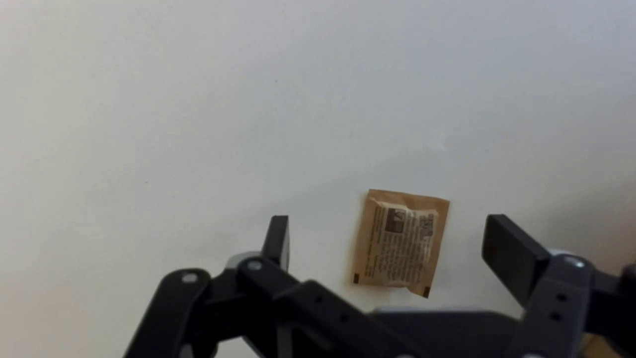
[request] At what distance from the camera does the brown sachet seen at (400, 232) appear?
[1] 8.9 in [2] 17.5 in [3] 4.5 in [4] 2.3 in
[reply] 1
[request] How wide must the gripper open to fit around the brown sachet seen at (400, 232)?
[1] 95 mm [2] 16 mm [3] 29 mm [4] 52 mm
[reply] 4
